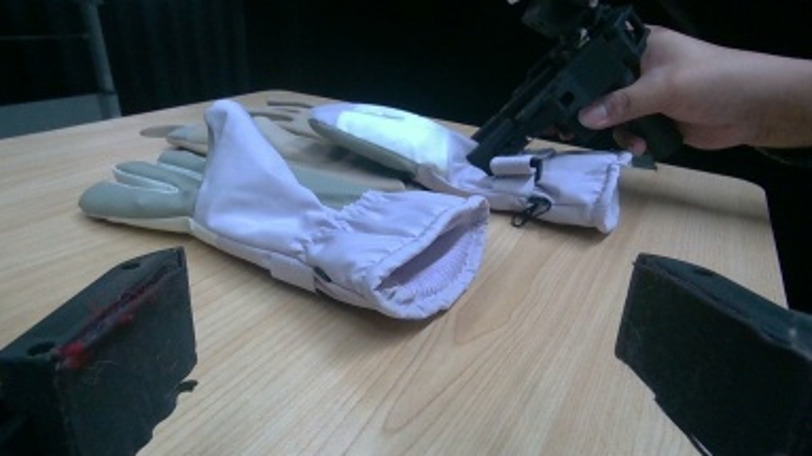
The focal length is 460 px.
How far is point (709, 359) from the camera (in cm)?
7.4
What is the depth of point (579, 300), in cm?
23.7
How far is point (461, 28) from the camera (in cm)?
65.2
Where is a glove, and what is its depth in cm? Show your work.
Pixel: (554, 185)
Opposite edges: (336, 142), (615, 196)
Size in pixels = sqrt((615 - 336)^2 + (196 - 142)^2) = 284 px
Actual size ≈ 19.6 cm
Distance from the camera = focal length * actual size / size in pixels = 460 * 19.6 / 284 = 31.7 cm
